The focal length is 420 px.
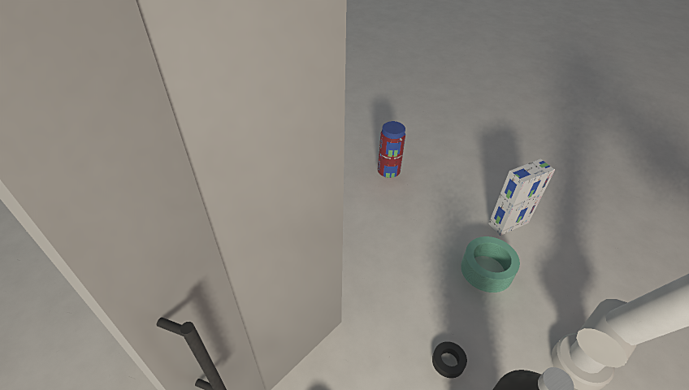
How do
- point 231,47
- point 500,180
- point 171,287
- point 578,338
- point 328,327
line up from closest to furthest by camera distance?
point 231,47
point 171,287
point 578,338
point 328,327
point 500,180

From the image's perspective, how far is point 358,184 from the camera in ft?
3.53

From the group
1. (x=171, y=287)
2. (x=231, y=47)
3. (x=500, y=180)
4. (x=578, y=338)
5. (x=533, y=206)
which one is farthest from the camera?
(x=500, y=180)

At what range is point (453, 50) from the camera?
1.60 metres

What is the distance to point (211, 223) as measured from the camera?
398 mm

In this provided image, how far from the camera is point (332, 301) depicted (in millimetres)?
722

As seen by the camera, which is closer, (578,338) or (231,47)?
(231,47)

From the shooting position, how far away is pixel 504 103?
1.35 metres

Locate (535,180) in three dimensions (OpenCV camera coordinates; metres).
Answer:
(0.393, -0.029, 0.862)

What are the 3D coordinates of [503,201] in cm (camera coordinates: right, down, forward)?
(34.8, 1.3, 91.5)

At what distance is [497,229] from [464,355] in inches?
13.07

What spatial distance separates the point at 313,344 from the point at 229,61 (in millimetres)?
574

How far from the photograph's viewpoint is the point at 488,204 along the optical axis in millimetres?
1034

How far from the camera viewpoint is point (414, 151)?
1.18 m

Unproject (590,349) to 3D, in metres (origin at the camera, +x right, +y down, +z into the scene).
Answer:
(0.389, 0.245, 0.661)

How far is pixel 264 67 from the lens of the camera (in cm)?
34.9

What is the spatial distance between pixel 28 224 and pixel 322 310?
531 mm

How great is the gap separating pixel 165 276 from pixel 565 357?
27.20 inches

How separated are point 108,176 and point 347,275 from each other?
667 millimetres

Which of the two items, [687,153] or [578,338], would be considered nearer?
[578,338]

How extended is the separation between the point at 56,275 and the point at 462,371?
83.3cm

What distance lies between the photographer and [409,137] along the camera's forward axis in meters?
1.22

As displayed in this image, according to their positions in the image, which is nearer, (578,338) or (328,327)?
(578,338)
